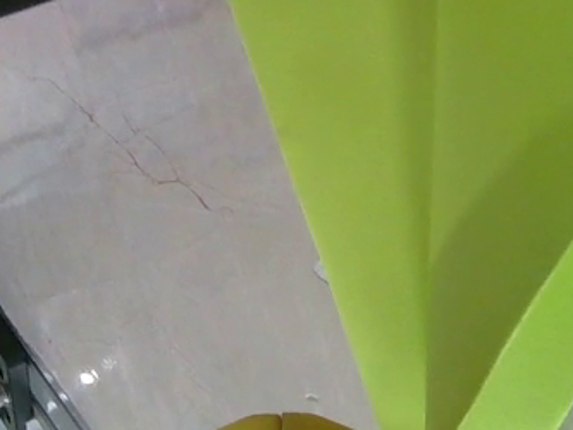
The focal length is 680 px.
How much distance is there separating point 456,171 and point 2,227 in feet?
0.752

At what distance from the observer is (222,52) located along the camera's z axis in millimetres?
128

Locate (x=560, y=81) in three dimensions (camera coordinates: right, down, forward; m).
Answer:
(0.033, -0.016, 0.081)

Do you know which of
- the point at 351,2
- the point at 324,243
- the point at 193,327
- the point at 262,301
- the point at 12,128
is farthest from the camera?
the point at 12,128

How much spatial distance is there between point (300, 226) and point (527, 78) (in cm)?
5.6

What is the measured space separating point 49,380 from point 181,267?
165 millimetres

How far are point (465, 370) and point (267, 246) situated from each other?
4.9 centimetres

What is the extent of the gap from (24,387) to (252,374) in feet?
0.695

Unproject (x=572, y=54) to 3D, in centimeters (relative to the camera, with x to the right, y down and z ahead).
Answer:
(3.3, -1.9, 7.9)

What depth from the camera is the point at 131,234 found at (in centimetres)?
18.6

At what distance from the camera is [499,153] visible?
0.090 m

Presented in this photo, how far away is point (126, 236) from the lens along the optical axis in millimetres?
188

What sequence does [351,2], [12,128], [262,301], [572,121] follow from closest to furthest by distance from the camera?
1. [572,121]
2. [351,2]
3. [262,301]
4. [12,128]

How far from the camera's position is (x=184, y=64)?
0.457 ft

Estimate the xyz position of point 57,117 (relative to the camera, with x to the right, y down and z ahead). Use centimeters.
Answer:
(-6.8, -2.9, 19.8)

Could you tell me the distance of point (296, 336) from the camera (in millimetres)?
142

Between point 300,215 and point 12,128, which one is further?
point 12,128

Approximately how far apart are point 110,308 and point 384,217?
130mm

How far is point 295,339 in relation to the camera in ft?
0.470

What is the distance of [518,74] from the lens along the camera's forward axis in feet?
0.278

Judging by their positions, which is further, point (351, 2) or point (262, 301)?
point (262, 301)

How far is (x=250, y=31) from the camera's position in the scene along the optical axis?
0.121 metres
